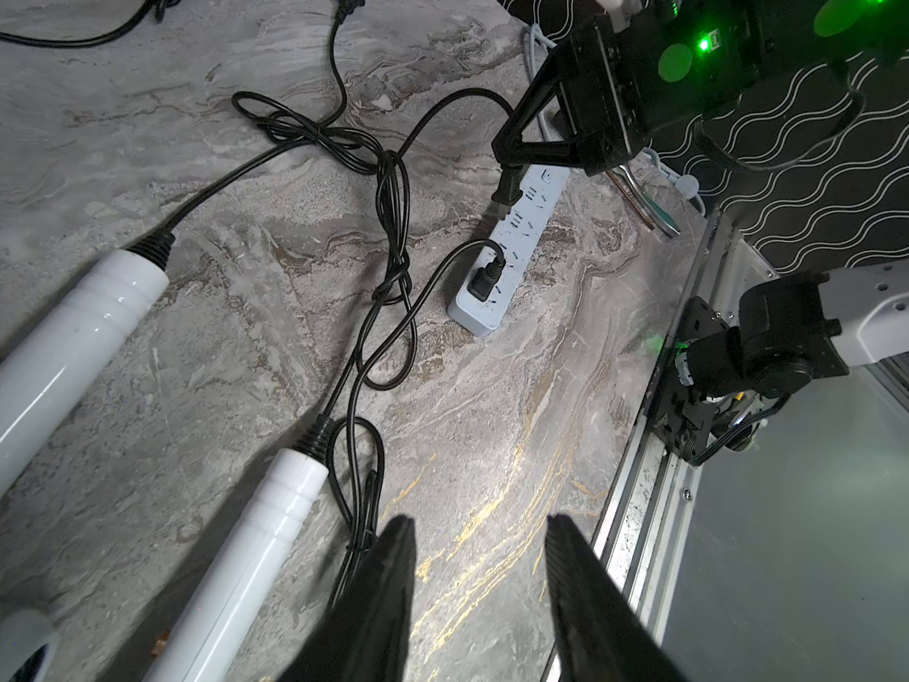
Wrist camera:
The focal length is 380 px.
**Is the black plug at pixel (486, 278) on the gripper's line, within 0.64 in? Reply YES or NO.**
NO

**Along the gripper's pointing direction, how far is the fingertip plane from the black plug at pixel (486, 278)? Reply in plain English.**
To be level with the black plug at pixel (486, 278), the gripper must still advance 242 mm.

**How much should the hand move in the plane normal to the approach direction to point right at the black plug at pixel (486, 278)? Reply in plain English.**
The in-plane displacement from the gripper axis to the black plug at pixel (486, 278) amounts to 2 mm to the right and 28 mm down.

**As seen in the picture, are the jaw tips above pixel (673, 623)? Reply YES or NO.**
YES.

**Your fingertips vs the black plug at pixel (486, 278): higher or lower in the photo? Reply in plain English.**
The fingertips are lower in the photo.

